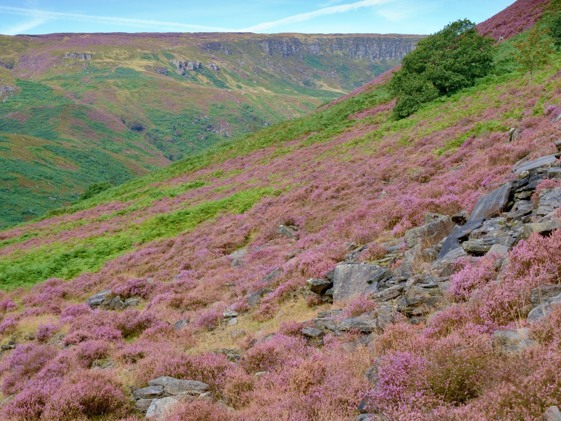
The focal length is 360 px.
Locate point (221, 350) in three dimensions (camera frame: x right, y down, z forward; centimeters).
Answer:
(-139, 329, 841)

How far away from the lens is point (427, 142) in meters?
22.0

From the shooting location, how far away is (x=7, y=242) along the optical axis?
3203cm

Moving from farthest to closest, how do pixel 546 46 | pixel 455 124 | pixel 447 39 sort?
pixel 447 39
pixel 546 46
pixel 455 124

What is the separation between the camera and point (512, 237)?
7400mm

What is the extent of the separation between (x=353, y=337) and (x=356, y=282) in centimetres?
265

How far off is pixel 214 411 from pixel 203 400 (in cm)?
48

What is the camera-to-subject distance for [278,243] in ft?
56.1

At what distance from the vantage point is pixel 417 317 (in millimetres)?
6481

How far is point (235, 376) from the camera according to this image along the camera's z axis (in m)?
6.56

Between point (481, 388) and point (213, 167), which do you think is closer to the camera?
point (481, 388)

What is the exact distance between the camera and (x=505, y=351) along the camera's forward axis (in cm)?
439

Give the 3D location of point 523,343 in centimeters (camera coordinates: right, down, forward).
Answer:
(290, 159, 435)

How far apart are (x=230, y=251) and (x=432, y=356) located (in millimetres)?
14724

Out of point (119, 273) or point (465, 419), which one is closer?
point (465, 419)

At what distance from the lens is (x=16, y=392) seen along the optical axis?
835 centimetres

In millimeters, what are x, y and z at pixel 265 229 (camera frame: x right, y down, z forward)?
(-822, 1003, 18988)

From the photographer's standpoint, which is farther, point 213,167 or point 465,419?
point 213,167

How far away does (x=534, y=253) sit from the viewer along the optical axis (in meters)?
5.98

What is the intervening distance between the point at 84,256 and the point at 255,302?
16.3 meters

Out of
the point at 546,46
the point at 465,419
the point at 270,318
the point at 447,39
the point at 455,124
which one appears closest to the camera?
the point at 465,419

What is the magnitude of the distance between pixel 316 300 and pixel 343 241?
377 centimetres

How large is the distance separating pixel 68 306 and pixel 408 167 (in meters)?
17.7
